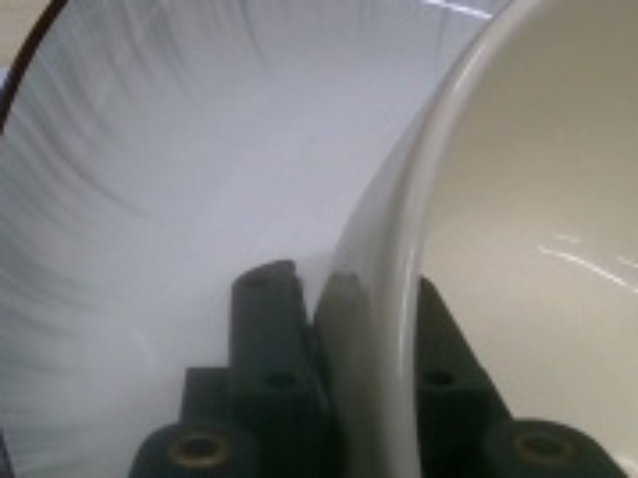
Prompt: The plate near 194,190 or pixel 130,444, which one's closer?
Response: pixel 130,444

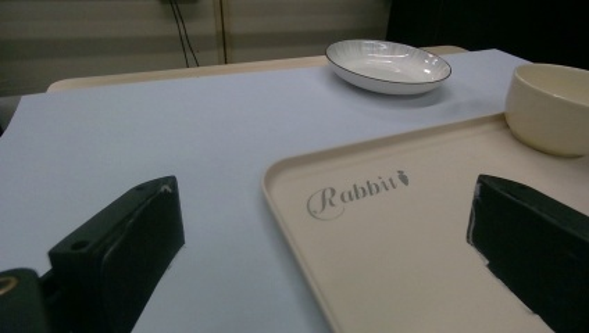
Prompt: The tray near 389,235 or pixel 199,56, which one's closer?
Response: the tray near 389,235

